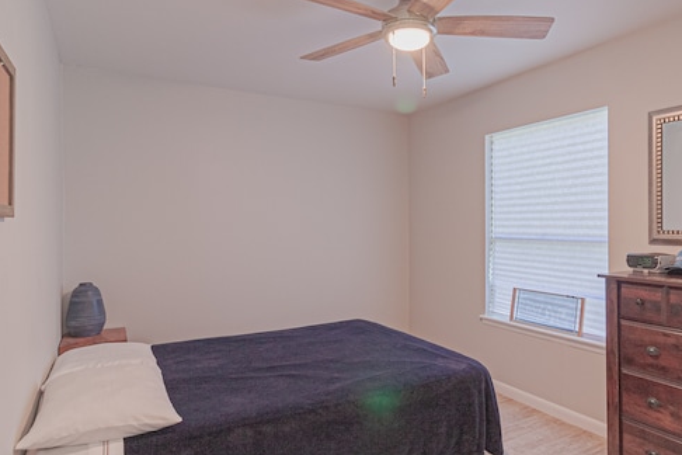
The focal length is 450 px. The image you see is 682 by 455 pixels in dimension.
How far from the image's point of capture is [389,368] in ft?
7.77

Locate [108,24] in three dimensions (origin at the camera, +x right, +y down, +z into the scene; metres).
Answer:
(-1.29, -1.13, 2.62)

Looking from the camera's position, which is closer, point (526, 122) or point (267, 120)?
point (526, 122)

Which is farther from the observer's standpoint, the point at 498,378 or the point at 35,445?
the point at 498,378

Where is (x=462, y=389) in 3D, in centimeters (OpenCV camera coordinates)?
(65, 86, 230)

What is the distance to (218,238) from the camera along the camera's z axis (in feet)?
12.2

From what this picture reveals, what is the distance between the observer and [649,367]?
2.08 metres

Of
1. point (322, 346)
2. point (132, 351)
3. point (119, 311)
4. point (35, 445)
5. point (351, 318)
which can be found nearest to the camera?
point (35, 445)

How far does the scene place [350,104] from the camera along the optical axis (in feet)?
14.0

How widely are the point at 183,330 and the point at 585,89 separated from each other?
340 centimetres

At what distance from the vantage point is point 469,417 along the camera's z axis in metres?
2.31

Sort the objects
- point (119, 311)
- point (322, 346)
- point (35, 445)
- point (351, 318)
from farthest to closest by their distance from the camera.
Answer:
1. point (351, 318)
2. point (119, 311)
3. point (322, 346)
4. point (35, 445)

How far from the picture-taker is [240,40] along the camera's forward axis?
2798 mm

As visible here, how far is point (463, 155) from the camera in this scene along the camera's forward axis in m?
3.92

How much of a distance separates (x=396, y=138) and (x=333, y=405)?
3.17 m

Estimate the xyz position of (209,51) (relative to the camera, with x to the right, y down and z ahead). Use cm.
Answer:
(-83, -112, 297)

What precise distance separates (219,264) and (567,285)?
8.83 ft

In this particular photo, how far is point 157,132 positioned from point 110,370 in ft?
6.76

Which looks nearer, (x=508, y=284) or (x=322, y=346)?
(x=322, y=346)

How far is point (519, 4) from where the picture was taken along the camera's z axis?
91.2 inches

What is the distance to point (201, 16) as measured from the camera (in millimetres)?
2490

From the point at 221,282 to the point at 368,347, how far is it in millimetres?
1513

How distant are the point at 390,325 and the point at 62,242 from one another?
2936 mm
